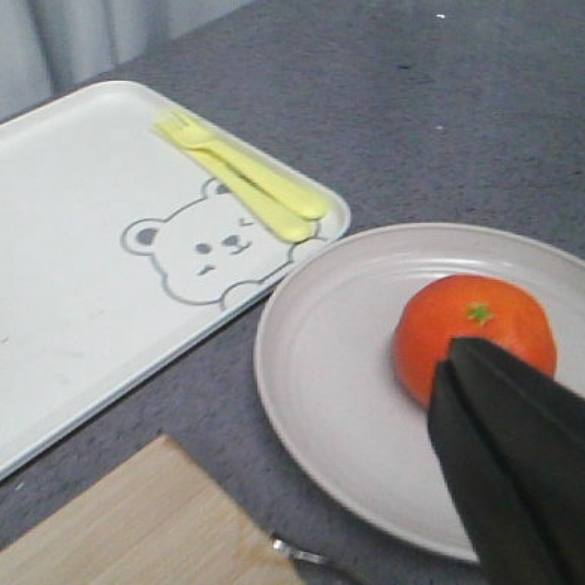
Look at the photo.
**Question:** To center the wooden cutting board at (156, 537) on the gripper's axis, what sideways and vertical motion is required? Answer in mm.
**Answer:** left 18 and down 159

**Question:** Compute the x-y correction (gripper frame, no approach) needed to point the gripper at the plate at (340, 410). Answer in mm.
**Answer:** right 70 and down 145

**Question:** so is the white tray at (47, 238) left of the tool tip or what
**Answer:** yes

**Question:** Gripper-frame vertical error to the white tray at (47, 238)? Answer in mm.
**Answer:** down 107

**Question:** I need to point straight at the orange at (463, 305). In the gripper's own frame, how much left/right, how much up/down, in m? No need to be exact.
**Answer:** right 0.12 and down 0.09

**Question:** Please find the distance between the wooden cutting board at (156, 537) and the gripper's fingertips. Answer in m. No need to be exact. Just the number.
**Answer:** 0.22

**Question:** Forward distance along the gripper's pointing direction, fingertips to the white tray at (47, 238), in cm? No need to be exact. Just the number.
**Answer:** 35

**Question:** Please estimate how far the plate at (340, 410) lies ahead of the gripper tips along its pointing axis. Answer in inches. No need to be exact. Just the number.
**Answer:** 8

